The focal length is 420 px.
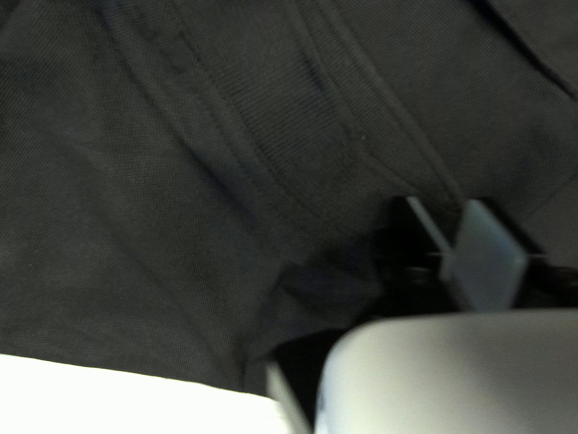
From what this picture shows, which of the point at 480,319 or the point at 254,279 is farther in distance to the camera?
the point at 254,279

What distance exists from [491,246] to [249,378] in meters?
0.123

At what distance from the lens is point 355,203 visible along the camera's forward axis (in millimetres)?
157

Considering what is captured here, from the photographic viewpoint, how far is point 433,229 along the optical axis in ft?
0.428

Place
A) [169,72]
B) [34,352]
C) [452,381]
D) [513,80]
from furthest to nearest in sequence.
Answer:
[34,352], [513,80], [169,72], [452,381]

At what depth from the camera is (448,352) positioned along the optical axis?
7.4cm

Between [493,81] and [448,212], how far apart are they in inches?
1.96

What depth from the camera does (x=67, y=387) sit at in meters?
0.201

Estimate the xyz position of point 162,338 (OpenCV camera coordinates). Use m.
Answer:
(-0.054, 0.052, 0.177)

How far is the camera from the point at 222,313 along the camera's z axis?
0.579ft

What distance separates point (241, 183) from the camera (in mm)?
142

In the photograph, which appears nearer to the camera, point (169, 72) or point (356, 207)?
point (169, 72)

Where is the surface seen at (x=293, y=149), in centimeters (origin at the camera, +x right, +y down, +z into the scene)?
(0.1, -2.2, 13.8)

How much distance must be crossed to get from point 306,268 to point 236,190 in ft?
0.155

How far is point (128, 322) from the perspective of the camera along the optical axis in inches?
6.68

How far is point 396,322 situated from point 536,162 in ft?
0.382

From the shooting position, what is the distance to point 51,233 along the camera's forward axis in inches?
5.56

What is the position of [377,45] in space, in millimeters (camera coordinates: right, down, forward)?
(27, -52, 131)

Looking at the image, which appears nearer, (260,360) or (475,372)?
(475,372)

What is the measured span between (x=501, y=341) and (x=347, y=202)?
0.086 metres

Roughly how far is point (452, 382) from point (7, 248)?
142mm

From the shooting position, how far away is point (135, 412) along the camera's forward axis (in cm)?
22.4

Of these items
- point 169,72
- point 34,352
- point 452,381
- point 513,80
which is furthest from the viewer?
point 34,352
